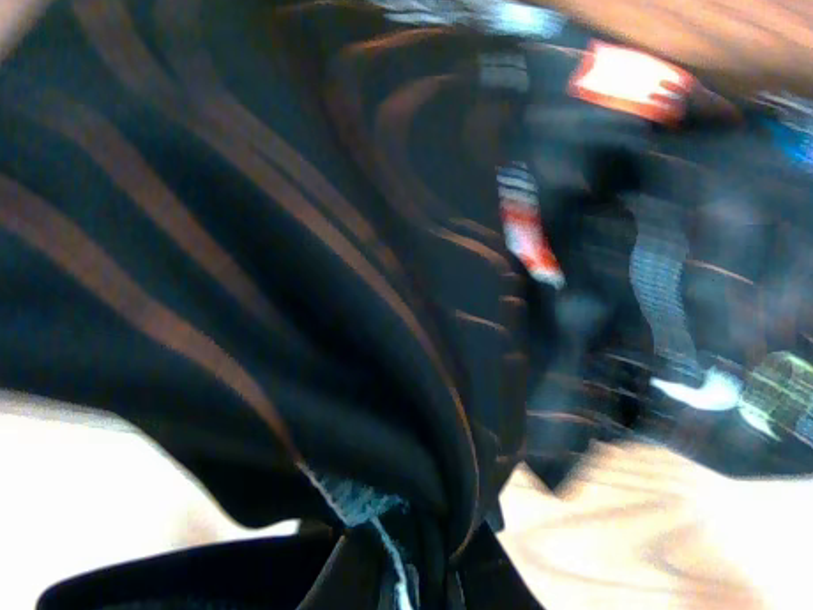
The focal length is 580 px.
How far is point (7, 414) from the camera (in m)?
0.223
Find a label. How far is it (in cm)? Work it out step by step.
Location: (623, 80)
Endpoints: (624, 110), (643, 53)
Apparent size = √((643 - 624)² + (110 - 53)²) = 60 px
True size ≈ 2.1 cm
Distance = focal length · true size / apparent size = 580 · 2.1 / 60 = 20.3 cm
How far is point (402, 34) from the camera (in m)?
0.185
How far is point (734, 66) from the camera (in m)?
0.217
